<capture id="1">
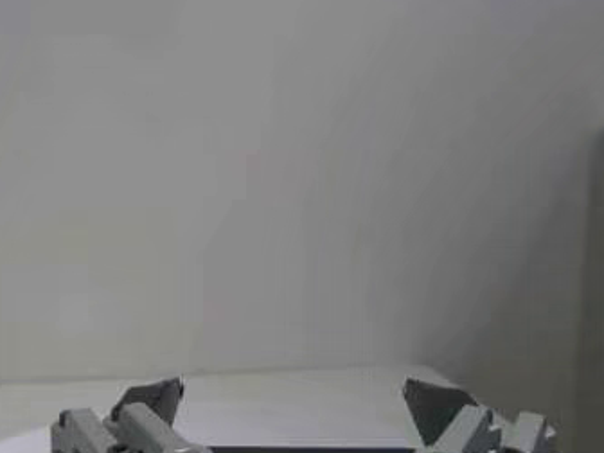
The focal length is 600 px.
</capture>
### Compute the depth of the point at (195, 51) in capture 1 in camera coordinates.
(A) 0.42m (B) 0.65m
(B) 0.65m

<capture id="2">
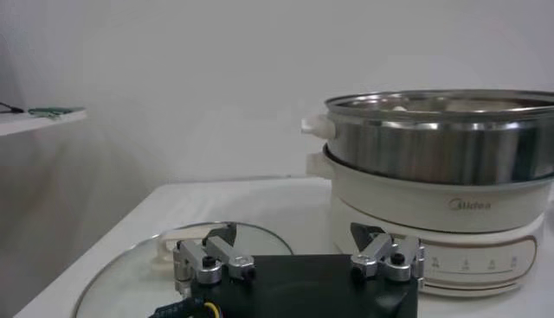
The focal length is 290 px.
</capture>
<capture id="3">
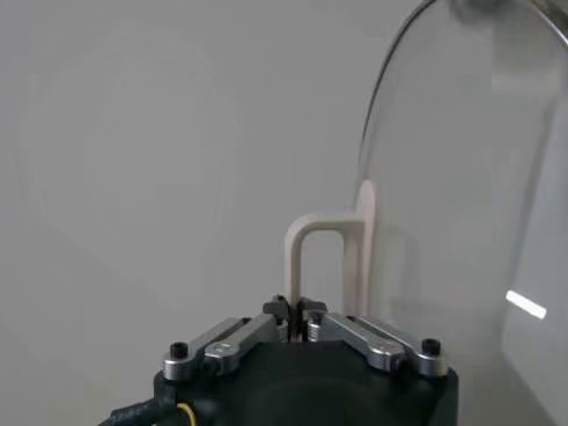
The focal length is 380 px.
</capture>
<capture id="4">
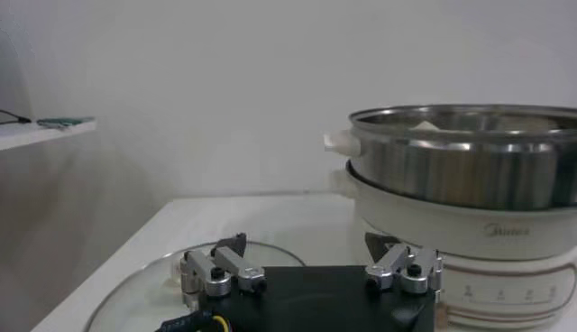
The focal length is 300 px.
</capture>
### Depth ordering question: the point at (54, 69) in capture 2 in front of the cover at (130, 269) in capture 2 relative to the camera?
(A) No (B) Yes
(A) No

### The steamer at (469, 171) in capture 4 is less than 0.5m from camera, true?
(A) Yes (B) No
(A) Yes

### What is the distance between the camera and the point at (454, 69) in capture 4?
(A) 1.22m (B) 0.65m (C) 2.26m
(B) 0.65m

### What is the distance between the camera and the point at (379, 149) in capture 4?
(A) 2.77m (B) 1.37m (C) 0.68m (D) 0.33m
(D) 0.33m

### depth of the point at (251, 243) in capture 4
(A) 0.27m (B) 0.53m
(B) 0.53m

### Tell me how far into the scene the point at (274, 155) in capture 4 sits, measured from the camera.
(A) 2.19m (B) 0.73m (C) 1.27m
(B) 0.73m

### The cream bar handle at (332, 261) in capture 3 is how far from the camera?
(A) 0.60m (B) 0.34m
(A) 0.60m

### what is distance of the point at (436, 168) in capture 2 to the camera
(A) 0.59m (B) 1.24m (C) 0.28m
(C) 0.28m

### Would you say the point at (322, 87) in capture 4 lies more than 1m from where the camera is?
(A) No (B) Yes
(A) No

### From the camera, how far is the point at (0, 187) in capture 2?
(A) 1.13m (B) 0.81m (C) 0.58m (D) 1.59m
(B) 0.81m

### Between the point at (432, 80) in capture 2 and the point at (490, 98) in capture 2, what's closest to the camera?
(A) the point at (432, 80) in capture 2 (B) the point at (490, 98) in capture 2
(B) the point at (490, 98) in capture 2

